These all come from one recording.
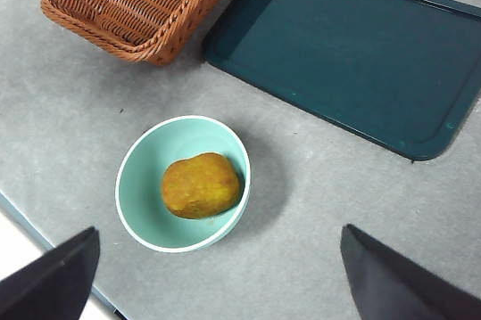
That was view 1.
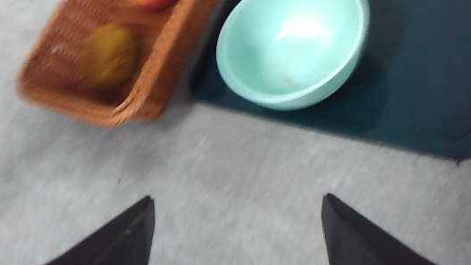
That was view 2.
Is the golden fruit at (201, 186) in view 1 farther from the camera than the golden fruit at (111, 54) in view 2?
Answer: no
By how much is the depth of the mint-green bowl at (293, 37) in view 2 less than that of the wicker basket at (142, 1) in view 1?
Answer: 12.4cm
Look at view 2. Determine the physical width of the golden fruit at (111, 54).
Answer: 6.5cm
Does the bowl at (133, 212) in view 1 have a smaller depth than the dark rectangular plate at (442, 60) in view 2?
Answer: no
